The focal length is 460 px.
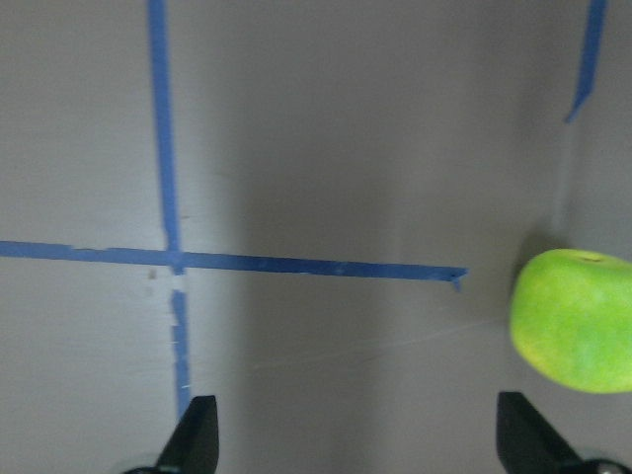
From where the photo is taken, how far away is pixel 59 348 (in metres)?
0.305

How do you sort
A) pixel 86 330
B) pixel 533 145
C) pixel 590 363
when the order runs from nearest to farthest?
pixel 590 363, pixel 533 145, pixel 86 330

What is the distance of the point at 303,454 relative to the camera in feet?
1.085

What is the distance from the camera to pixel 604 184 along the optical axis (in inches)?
11.18

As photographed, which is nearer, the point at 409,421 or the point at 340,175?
the point at 340,175

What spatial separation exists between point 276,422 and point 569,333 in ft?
0.649

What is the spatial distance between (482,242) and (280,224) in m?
0.129

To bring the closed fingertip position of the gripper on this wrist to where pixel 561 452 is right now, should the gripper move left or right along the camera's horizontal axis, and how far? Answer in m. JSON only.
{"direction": "right", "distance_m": 0.046}

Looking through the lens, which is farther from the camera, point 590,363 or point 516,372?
point 516,372

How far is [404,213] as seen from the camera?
11.27 inches

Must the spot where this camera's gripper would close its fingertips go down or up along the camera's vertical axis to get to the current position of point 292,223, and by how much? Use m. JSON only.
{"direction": "up", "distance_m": 0.067}

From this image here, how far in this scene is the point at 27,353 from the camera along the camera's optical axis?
0.306m

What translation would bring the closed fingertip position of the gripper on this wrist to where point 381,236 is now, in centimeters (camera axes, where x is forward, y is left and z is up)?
(12.9, -2.7, 5.9)

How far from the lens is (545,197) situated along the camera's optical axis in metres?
0.286

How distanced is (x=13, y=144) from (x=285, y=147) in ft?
0.530

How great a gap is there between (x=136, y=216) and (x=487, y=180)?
0.217 metres

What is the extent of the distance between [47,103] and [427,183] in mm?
229

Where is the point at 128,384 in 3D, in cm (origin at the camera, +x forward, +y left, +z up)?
(31.4, 13.0, -10.0)

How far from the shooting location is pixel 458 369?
0.315 meters

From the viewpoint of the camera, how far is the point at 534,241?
0.961ft

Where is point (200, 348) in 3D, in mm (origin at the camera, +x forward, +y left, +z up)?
(307, 79, -73)

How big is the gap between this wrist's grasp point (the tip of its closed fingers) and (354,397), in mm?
168

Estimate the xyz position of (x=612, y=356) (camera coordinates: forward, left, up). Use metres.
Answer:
(0.236, -0.152, -0.061)

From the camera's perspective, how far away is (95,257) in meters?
0.290

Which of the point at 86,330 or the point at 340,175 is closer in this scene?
the point at 340,175

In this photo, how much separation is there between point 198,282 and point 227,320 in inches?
1.24

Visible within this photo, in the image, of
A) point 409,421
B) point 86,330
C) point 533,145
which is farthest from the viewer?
point 409,421
